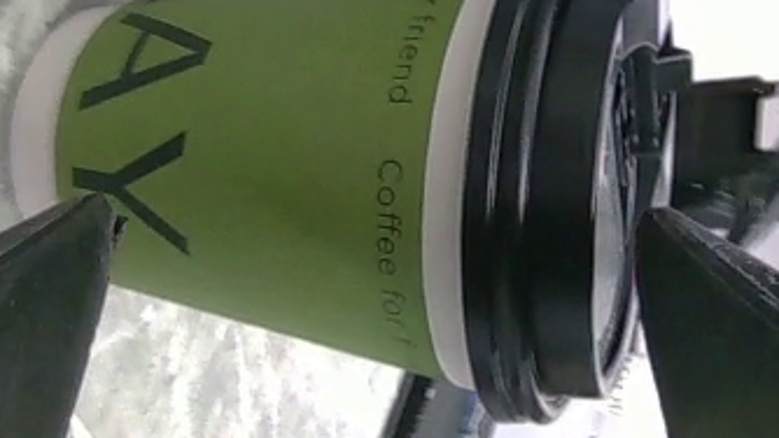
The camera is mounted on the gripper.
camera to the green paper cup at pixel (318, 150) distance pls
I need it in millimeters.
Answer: ~150mm.
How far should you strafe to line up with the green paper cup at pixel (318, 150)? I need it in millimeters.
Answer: Left 8mm.
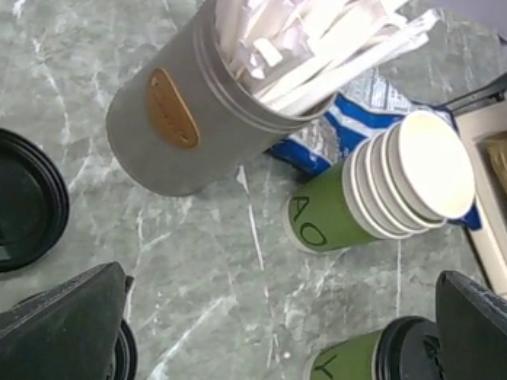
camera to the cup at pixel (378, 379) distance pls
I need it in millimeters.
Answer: ~410mm.
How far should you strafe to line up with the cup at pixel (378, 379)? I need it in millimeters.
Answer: Right 61mm.
